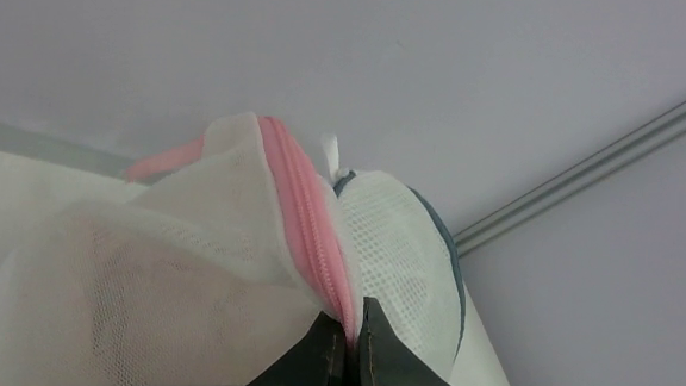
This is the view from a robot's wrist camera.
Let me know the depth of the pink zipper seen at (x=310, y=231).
Looks like 11.1 centimetres.
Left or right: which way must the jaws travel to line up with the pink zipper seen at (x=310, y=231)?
Left, judging by the image.
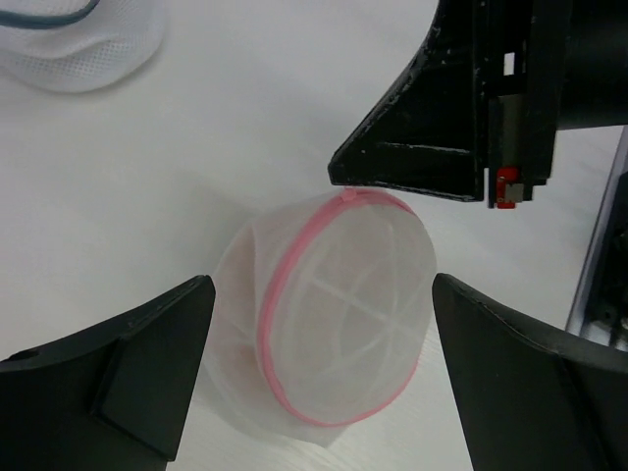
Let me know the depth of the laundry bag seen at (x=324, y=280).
Looks like 21.8 centimetres.
